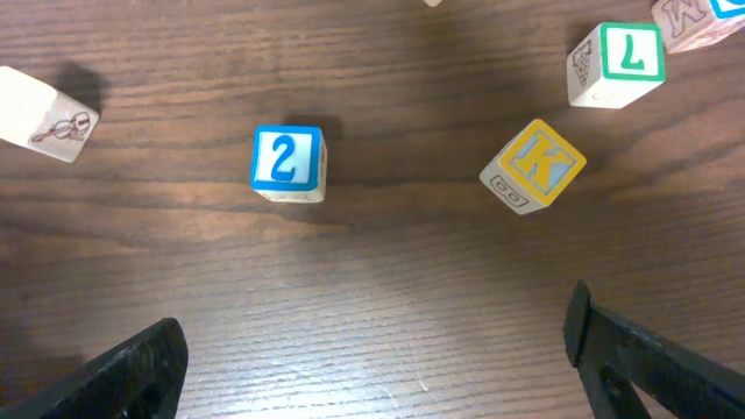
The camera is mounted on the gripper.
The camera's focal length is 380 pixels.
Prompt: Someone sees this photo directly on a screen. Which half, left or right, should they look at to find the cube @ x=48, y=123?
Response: left

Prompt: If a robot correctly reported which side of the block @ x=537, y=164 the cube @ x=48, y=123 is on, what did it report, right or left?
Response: left

